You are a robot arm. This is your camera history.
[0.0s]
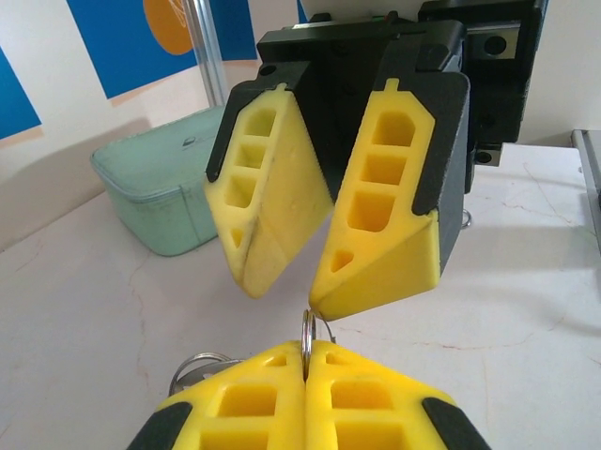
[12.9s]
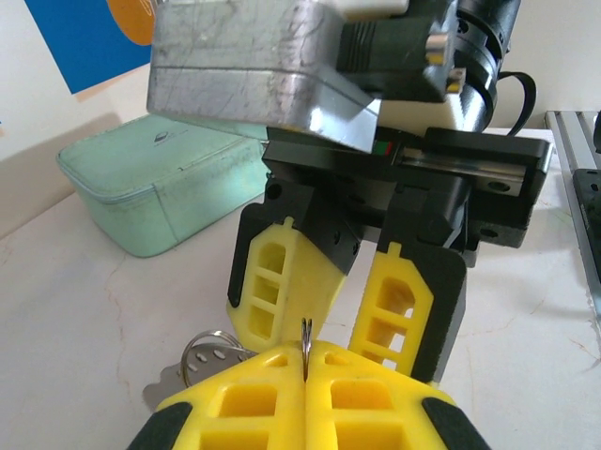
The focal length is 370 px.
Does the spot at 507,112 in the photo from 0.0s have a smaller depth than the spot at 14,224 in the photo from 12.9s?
Yes
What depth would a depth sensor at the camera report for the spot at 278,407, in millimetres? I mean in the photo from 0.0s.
63
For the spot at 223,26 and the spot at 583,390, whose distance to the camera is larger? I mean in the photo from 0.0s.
spot at 223,26
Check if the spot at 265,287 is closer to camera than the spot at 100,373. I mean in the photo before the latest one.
Yes
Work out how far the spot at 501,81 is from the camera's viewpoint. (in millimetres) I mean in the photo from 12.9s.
614
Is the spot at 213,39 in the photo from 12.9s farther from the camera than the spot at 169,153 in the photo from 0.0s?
No
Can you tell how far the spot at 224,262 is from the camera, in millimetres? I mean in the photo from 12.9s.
415
